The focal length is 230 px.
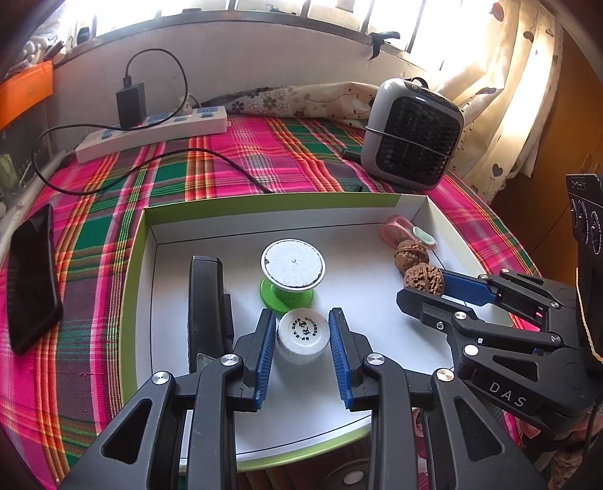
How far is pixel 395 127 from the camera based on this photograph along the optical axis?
216 mm

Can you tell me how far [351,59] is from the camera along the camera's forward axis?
1.162 feet

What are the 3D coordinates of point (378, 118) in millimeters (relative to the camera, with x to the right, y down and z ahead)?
(87, -155, 218)

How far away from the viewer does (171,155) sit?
23.6cm

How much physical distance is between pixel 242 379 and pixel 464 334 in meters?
0.104

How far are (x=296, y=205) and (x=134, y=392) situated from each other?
15.2 centimetres

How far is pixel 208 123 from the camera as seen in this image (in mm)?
275

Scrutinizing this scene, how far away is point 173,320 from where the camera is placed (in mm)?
119

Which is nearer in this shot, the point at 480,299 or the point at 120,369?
the point at 120,369

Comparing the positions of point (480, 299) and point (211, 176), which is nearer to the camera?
point (480, 299)

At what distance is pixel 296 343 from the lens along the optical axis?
0.350 ft

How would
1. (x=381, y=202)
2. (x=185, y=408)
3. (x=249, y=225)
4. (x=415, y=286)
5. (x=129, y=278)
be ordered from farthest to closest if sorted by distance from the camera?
(x=381, y=202) > (x=249, y=225) > (x=415, y=286) > (x=129, y=278) > (x=185, y=408)

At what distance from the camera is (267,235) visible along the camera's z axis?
0.570 feet

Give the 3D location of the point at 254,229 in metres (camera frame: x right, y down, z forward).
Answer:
(-0.035, -0.020, 0.169)

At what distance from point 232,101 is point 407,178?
0.332m

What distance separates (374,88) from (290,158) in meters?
0.268

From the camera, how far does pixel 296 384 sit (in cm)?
11.1
